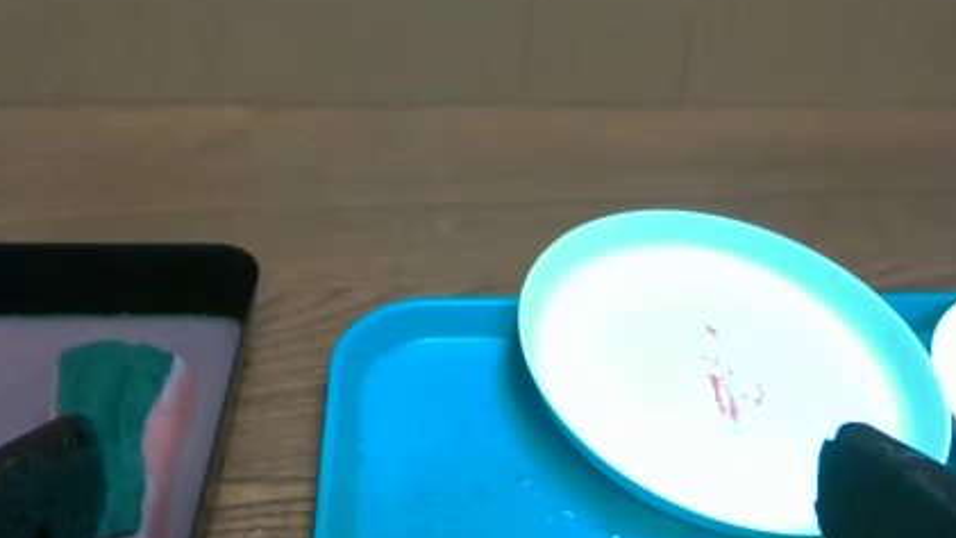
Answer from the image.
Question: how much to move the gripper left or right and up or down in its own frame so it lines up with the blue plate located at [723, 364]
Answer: right 12.1 cm / down 14.7 cm

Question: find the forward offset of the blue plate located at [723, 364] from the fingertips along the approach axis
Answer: about 20.0 cm

